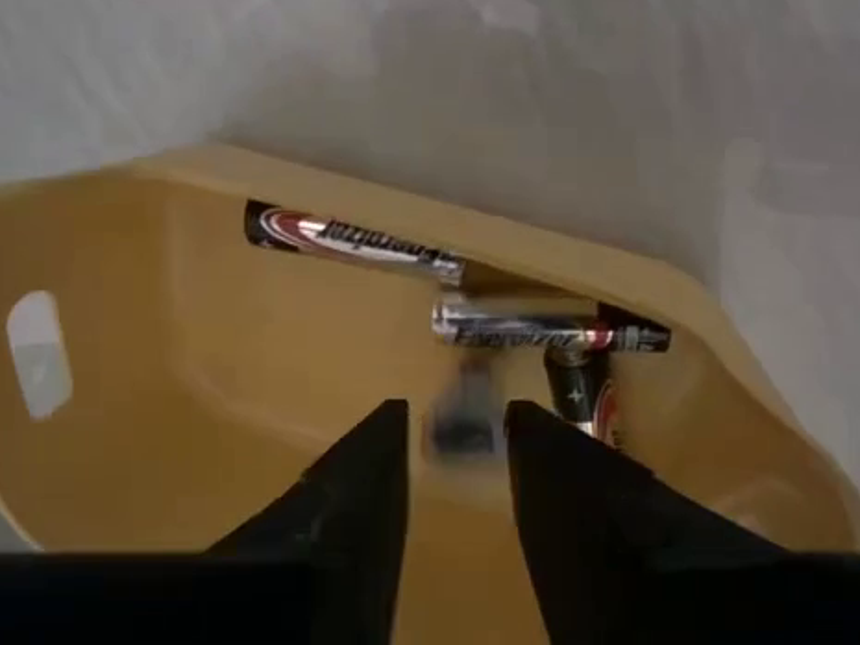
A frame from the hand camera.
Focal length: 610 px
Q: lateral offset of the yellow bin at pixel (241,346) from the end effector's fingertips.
Left by 56 mm

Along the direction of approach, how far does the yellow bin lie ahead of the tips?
Around 60 mm

